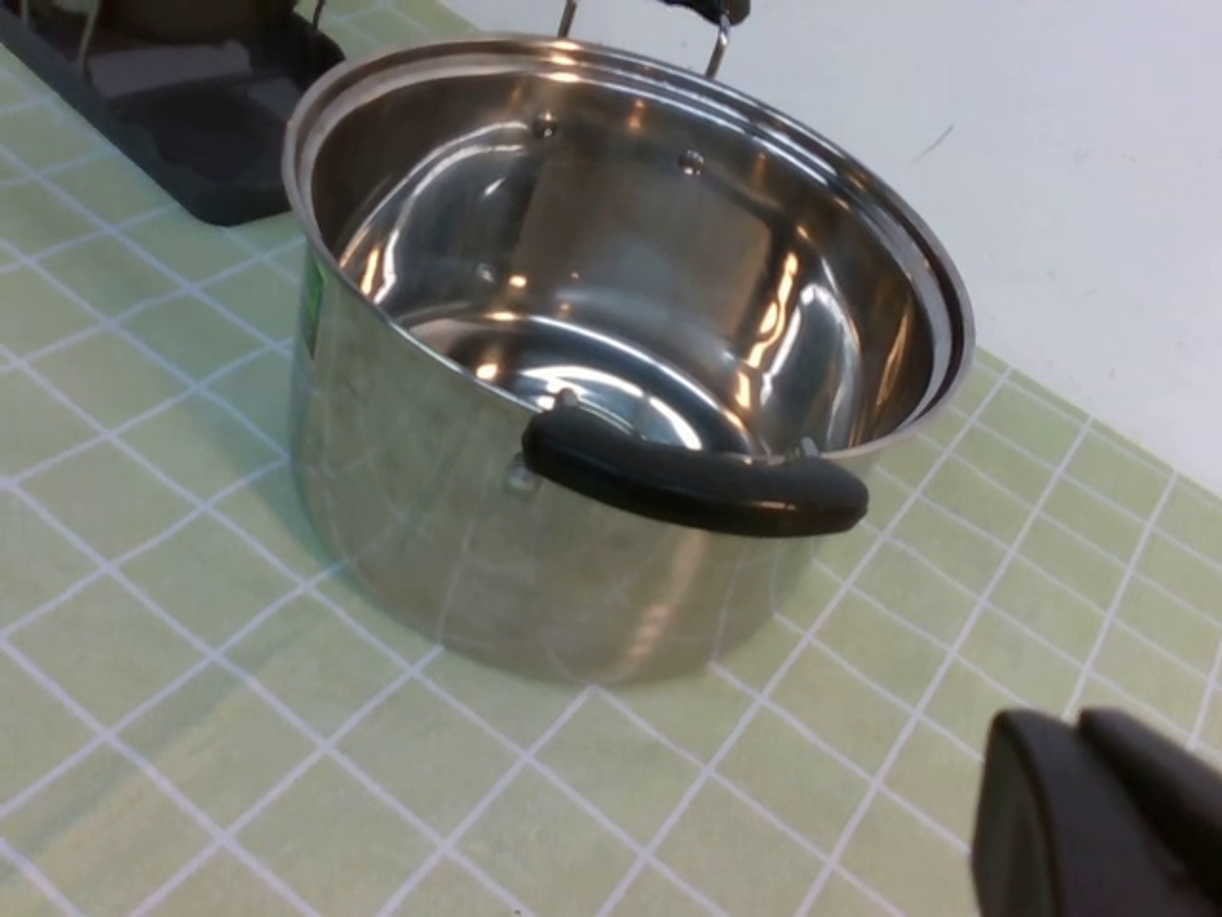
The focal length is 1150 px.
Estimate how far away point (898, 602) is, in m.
0.48
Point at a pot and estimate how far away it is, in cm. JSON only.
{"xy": [625, 325], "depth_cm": 52.9}
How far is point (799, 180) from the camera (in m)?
0.47
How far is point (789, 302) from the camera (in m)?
0.48
